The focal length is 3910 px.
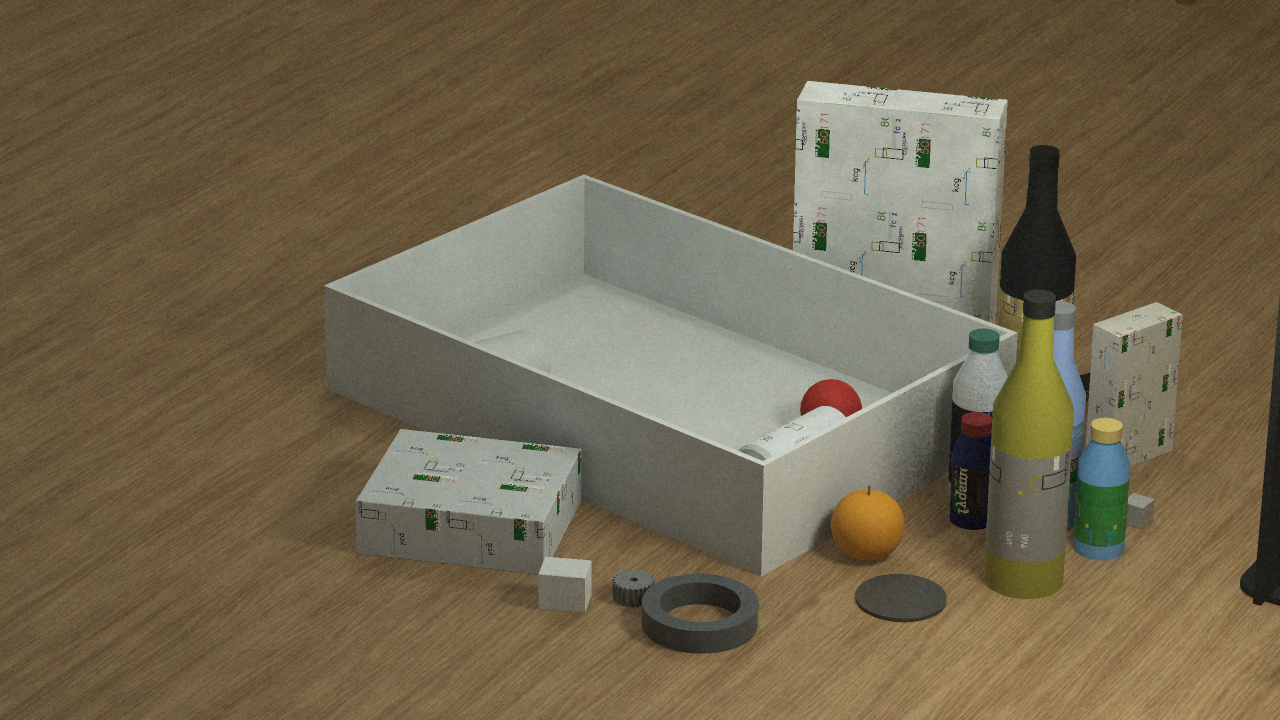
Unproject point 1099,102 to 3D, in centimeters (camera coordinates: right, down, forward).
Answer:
(57.1, -32.0, 486.0)

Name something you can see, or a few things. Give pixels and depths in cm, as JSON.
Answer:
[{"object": "box", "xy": [903, 189], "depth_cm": 411.4}, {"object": "gear", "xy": [631, 587], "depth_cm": 370.4}]

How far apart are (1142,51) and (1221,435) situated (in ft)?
3.56

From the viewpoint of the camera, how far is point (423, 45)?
5.02m

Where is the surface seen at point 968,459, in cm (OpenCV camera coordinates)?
(32.1, 9.7, 382.0)

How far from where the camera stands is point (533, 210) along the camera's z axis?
14.046 ft

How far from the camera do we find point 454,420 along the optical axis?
399.9cm

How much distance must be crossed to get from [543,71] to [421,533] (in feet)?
4.22

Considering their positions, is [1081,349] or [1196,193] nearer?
[1081,349]

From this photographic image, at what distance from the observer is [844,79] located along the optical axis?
4.92m

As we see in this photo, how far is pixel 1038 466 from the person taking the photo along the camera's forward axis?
144.35 inches

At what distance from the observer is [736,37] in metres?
5.05

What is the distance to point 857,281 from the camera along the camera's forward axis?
4.10 metres

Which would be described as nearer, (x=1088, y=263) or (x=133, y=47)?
(x=1088, y=263)

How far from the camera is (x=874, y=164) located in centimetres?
410.9

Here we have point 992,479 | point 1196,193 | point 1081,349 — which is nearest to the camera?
point 992,479

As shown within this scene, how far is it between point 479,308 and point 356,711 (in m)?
0.82

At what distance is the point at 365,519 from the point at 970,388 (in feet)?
1.99
